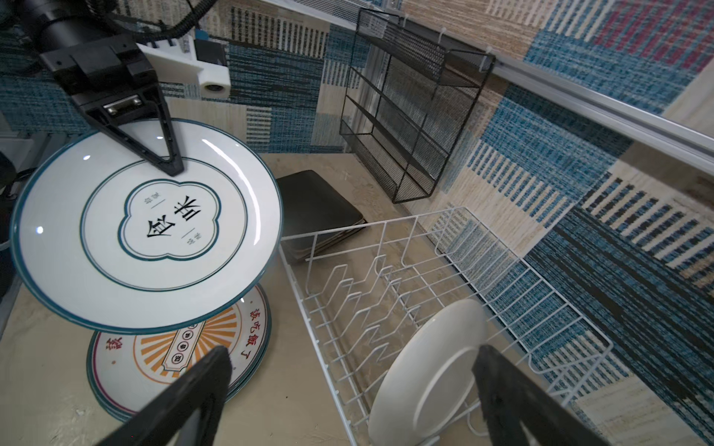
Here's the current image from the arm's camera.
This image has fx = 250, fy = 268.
Toward which side of the frame must the dish rack located at (370,288) be moved to get to the top round plate located at (140,248)? Say left or right. -> left
Does sliding the top round plate located at (140,248) across to the dish rack located at (370,288) bring it closer to the camera or take it farther from the camera? -> farther
